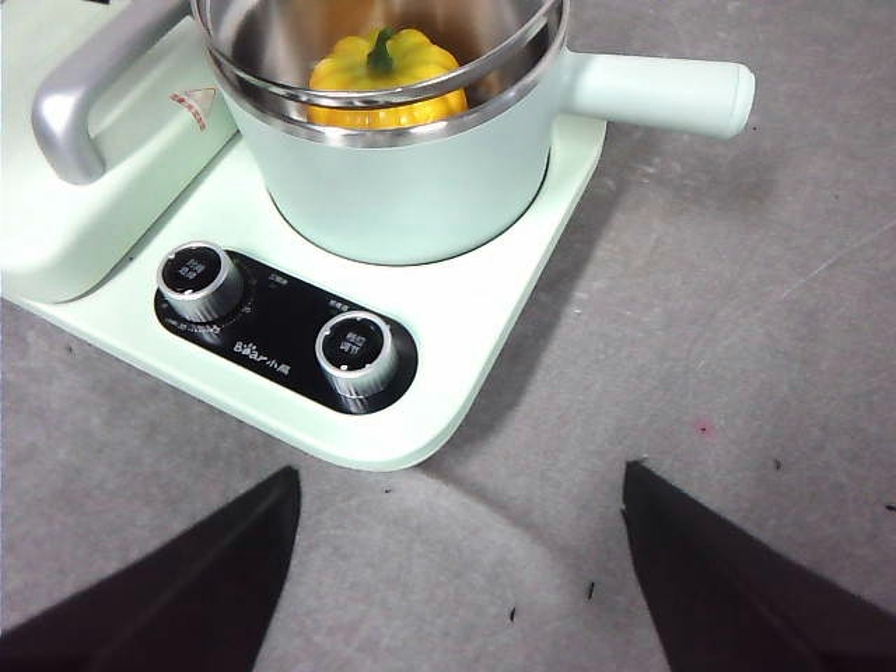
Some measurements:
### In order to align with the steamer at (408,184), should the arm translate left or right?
left

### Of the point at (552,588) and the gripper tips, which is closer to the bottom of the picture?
The point at (552,588).

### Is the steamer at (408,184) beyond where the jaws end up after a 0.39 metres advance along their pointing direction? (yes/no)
No.

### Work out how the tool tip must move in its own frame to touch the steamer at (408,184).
0.022 metres left; 0.036 metres up; 0.159 metres forward.

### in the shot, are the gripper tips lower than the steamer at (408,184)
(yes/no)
Yes.

